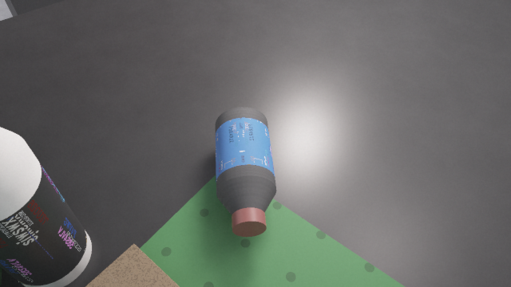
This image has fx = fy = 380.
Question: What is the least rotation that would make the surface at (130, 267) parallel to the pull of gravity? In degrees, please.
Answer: 90

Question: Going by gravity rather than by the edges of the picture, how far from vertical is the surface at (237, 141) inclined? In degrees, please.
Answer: 77

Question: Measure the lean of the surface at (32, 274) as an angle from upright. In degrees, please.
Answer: 0

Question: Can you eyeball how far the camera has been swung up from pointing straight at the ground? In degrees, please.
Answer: 39

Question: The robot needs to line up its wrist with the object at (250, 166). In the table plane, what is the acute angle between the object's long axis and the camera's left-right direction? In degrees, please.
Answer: 85

